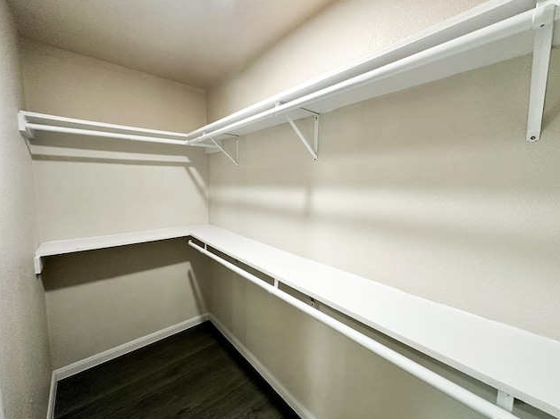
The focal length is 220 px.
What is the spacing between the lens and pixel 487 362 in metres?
0.54

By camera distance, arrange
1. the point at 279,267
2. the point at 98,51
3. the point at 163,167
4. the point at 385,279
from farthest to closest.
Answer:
the point at 163,167, the point at 98,51, the point at 279,267, the point at 385,279

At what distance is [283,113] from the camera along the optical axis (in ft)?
3.65

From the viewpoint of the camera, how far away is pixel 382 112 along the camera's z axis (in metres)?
0.94

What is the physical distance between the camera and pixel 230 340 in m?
2.13

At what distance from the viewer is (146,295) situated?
209 cm

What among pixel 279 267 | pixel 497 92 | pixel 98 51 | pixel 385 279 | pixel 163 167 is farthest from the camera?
pixel 163 167

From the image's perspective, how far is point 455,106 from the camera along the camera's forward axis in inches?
29.6

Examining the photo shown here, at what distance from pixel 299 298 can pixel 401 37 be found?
1.38m

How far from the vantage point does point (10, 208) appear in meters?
1.00

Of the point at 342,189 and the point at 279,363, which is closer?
the point at 342,189

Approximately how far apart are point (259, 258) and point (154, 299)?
149 centimetres

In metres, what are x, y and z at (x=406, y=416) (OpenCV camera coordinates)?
(0.54, 0.88, 0.92)

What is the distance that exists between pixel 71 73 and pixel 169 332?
2.36 meters

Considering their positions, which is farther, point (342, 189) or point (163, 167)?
point (163, 167)

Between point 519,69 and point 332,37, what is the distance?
2.63 feet

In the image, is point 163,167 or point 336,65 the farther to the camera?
point 163,167

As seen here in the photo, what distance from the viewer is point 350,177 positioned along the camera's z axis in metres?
1.06

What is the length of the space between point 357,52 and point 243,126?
2.26 feet

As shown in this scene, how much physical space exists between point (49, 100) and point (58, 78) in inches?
6.9

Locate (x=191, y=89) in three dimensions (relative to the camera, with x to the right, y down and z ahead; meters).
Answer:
(-0.88, -1.20, 2.17)

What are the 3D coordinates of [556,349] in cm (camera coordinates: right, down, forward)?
(75, 38, 58)

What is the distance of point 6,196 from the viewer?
0.97 m
